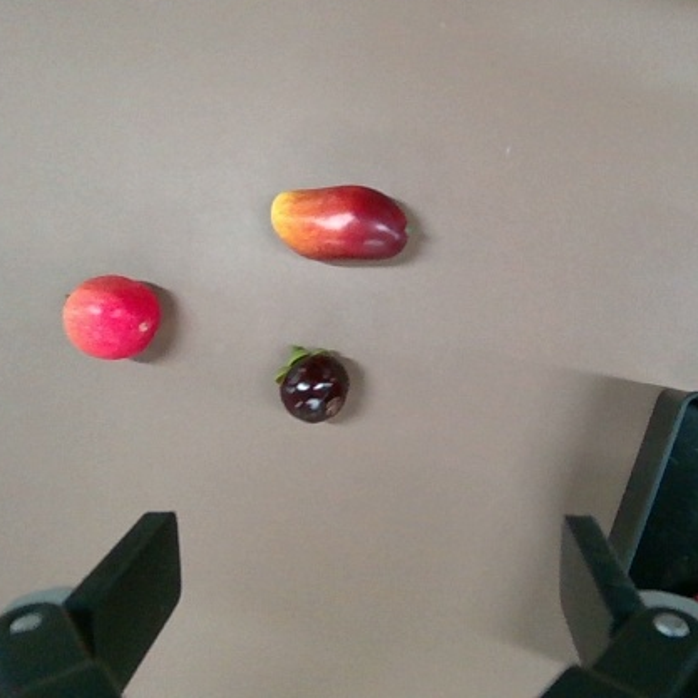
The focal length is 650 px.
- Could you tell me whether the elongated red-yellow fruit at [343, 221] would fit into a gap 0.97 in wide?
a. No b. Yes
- a
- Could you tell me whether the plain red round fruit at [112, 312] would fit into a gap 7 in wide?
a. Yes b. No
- a
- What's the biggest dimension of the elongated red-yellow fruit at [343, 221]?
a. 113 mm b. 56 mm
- a
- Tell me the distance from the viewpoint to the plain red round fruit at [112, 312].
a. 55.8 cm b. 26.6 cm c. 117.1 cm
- a
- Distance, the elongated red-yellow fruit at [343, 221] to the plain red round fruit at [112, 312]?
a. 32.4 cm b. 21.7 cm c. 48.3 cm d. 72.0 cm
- b
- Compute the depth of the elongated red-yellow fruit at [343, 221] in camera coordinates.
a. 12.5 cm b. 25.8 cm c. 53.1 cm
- c
